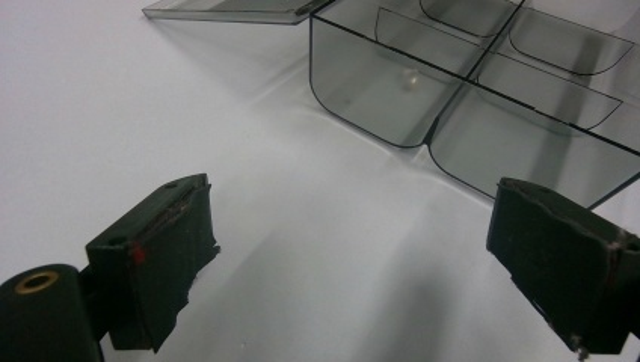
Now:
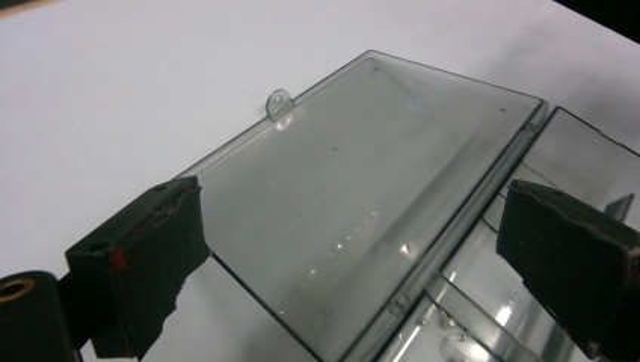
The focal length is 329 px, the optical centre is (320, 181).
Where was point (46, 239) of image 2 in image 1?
[56, 45]
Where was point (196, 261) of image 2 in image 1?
on the gripper
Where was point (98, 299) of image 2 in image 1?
on the gripper
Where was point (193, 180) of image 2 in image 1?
on the gripper
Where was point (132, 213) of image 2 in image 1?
on the gripper
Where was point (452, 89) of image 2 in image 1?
out of view
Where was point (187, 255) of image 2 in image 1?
on the gripper
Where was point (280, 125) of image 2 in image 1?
out of view
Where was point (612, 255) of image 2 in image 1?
on the gripper
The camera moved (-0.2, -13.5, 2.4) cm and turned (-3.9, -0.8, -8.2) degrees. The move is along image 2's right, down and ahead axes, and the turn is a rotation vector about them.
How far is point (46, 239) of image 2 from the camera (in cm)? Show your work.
In image 1: (56, 45)
Lens distortion: small
With the camera's turn undone = (56, 45) rotated by (3.9, 0.8, 8.2) degrees = (79, -18)
Parallax in y = -18 - 239 = -257 px
Pixels from centre = -18 - 181 = -199 px
Depth = (focal length * move down - pixels from centre * move ahead) / parallax = (329 * (-13.5) - (-199) * 2.4) / (-257) = (-4441.5 - (-477.6)) / (-257) = -3963.9 / (-257) = 15.4 cm
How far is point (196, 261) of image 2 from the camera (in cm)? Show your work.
In image 1: it moves with the camera, so can't triangulate
Depth by eye: about 8.5 cm
